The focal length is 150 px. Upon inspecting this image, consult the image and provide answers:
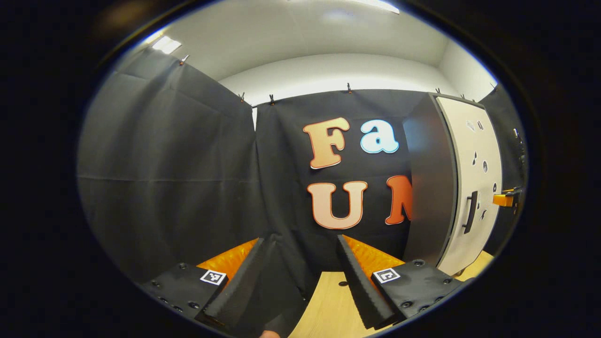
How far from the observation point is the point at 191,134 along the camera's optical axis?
47.2 cm

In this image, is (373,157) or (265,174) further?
(265,174)

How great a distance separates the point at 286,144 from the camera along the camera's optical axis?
3.201 ft

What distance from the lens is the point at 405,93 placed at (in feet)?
2.462

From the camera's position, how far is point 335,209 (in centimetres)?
84.1

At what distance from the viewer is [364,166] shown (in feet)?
2.624

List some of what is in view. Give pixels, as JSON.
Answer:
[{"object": "wooden table", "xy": [329, 305]}, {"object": "door", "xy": [472, 155]}]

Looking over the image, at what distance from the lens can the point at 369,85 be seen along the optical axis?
1.143m

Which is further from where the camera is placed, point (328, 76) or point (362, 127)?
point (328, 76)

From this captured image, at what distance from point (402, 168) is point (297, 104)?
2.758ft

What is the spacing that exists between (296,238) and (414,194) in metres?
0.796

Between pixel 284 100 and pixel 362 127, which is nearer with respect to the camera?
pixel 362 127

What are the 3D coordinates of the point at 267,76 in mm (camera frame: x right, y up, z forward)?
(-401, 1314, 1466)

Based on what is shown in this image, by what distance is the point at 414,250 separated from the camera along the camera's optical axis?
0.443m

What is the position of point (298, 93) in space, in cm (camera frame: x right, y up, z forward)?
(-1.4, 69.9, 103.6)

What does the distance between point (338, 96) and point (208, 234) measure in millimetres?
1165

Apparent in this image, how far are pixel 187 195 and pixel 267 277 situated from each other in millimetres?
743

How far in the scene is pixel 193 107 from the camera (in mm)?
462
